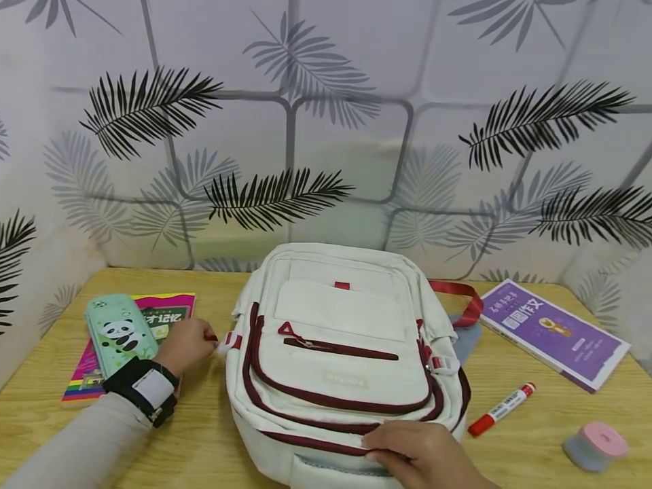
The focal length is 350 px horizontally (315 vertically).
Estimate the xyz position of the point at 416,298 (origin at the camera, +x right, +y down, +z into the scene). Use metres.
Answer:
(0.159, 0.106, 0.632)

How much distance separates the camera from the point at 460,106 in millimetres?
542

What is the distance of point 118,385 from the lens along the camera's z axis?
0.379 metres

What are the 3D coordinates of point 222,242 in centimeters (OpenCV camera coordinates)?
(-21.2, -0.3, 70.2)

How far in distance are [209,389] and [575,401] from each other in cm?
54.7

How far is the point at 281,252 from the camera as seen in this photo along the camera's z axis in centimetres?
67.4

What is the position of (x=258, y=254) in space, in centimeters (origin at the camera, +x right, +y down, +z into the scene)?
(-14.4, 2.3, 73.2)

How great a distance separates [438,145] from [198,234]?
18.60 inches

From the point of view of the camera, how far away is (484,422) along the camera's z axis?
50.1 centimetres

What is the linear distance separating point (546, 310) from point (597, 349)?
0.101 m

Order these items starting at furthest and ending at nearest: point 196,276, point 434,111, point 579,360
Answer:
point 196,276 > point 579,360 > point 434,111

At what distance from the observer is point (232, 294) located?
69.0cm

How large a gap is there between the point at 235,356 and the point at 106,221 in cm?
42.3

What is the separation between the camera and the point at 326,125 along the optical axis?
1.858ft

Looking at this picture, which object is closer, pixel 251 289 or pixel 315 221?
pixel 251 289

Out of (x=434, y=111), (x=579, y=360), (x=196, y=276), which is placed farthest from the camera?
(x=196, y=276)

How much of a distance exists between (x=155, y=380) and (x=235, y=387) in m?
0.092

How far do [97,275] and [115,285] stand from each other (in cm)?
5.8

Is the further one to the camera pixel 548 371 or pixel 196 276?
pixel 196 276

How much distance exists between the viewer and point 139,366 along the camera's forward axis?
1.297ft

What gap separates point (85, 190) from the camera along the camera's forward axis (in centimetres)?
60.9

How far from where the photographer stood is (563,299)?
0.754m

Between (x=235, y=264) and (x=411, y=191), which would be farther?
(x=235, y=264)
